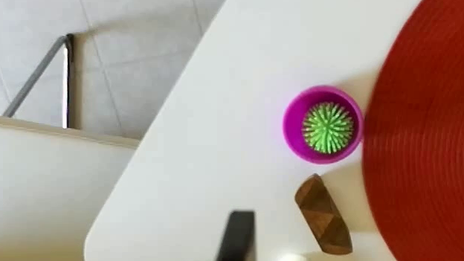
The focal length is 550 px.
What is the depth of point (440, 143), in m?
0.430
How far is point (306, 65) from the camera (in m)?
0.411
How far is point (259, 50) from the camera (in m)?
0.409
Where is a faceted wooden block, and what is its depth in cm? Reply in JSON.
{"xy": [325, 217], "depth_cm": 43.6}
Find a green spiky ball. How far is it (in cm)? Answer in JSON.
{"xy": [329, 128], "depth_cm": 39.7}
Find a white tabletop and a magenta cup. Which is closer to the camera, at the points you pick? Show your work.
White tabletop: at (211, 146), depth ≈ 44.2 cm
Magenta cup: at (294, 125), depth ≈ 40.1 cm
Comparison: 40.1 < 44.2
Answer: magenta cup
